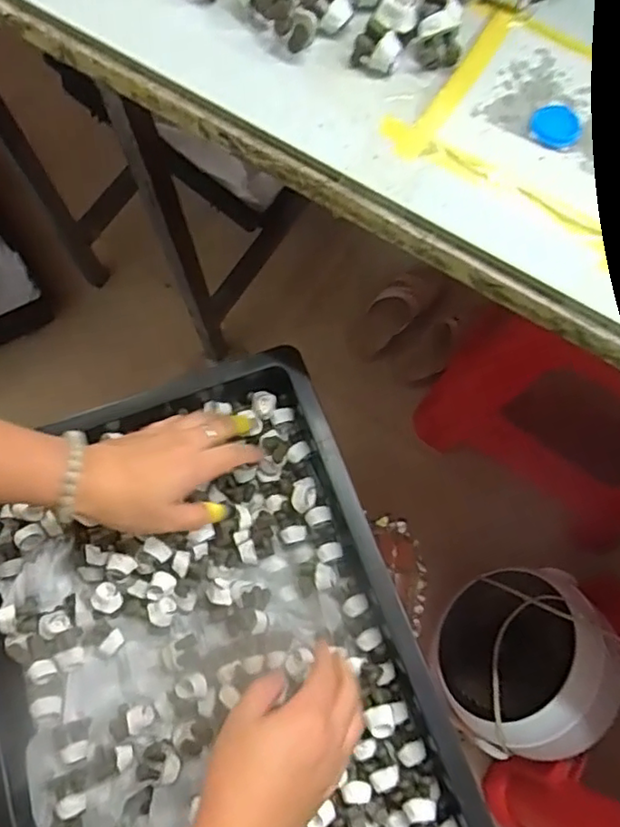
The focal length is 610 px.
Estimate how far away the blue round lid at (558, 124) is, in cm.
36.3
